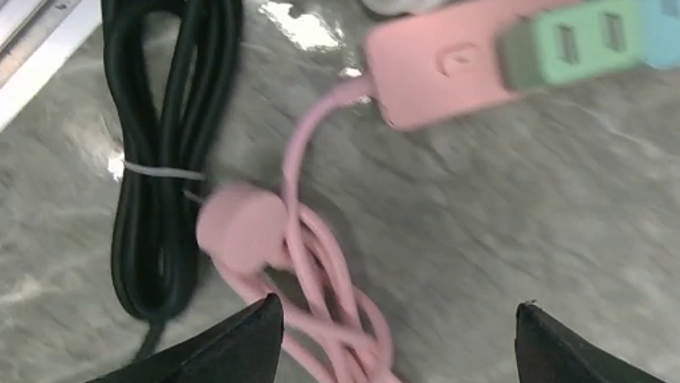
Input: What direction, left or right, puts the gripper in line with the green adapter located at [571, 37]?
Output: Right
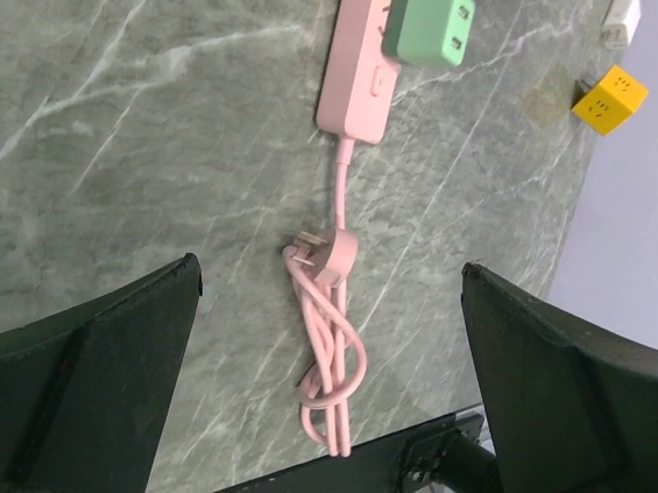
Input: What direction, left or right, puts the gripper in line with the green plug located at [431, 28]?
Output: Right
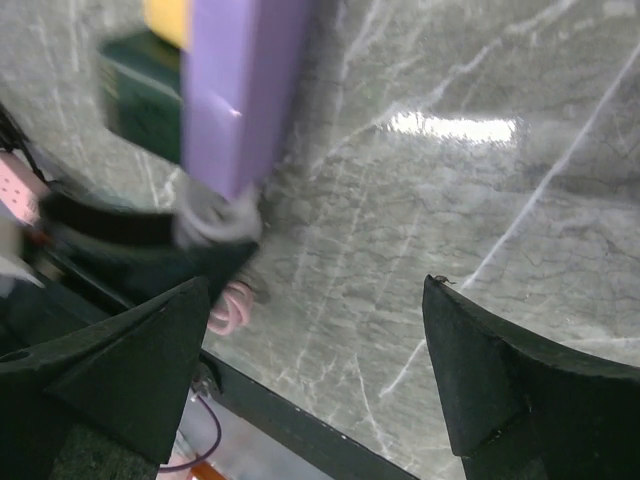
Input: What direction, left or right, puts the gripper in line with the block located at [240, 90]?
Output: Left
